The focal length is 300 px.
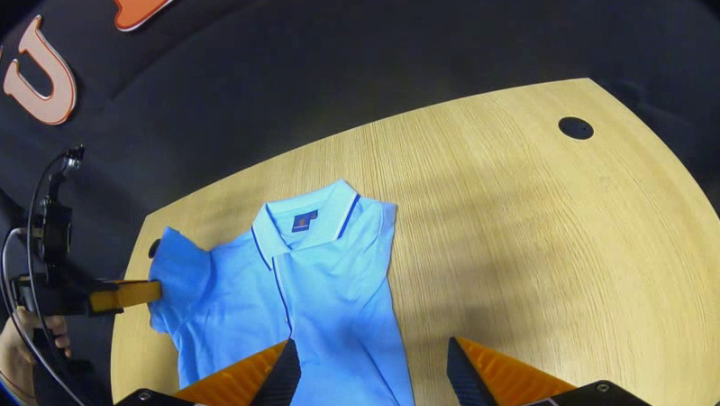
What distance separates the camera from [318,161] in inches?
18.78

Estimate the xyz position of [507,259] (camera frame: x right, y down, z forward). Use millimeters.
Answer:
(148, 62, 257)

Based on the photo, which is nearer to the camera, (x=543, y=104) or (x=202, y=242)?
(x=543, y=104)

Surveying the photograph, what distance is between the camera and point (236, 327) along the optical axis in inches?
12.58

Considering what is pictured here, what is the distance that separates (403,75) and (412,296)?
0.35 m

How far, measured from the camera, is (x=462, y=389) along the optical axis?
0.10 m

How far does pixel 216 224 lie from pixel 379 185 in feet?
1.01

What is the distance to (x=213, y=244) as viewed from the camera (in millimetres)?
450

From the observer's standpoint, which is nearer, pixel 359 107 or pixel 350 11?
pixel 350 11

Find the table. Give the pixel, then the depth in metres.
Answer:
[562,250], 0.237 metres

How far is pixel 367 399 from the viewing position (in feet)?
0.68

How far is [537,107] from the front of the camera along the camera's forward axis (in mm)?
378

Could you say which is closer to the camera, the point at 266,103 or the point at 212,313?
the point at 212,313

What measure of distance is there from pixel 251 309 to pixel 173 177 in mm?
393

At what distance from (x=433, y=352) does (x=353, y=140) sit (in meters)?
0.38

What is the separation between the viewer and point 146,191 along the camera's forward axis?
542 millimetres

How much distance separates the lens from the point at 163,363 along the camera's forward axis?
322 mm

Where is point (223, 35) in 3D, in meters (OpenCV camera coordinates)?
(-0.174, -0.247, 0.283)

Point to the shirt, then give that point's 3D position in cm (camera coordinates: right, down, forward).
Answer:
(305, 323), at (-6.0, 14.8, 28.7)
